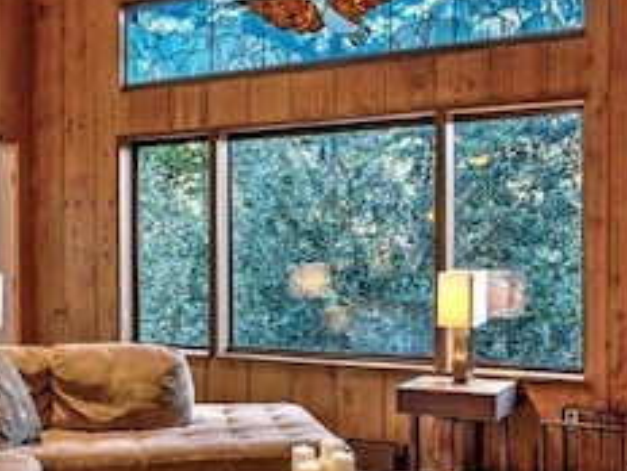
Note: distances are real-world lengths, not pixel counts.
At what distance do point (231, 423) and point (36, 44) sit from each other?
11.2 ft

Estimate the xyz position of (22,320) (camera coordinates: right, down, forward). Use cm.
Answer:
(-197, 58, 630)

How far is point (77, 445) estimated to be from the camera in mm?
3741

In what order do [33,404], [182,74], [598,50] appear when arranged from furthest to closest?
[182,74] → [598,50] → [33,404]

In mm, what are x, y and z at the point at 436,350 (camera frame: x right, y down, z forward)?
(635, 609, 5223)

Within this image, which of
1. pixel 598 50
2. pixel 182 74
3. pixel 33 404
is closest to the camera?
pixel 33 404

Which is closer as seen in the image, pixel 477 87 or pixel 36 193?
pixel 477 87

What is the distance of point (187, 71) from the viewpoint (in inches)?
231

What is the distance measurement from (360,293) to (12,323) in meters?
2.39

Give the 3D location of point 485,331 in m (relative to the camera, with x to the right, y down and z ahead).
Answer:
(0.88, 0.50, 5.16)

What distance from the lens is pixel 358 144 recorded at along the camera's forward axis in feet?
17.9

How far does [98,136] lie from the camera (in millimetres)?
6093

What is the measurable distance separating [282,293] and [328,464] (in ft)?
9.54

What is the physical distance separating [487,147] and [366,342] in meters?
1.27

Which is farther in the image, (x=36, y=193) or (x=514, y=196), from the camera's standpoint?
(x=36, y=193)

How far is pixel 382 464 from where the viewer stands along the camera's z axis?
5.26 metres

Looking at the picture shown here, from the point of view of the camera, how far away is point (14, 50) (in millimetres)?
6226

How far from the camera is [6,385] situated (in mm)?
3786

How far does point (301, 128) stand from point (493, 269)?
136cm

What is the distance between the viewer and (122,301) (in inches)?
238

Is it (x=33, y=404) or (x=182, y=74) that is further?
(x=182, y=74)

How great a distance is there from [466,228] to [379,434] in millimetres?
1212

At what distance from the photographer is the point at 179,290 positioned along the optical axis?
600 centimetres
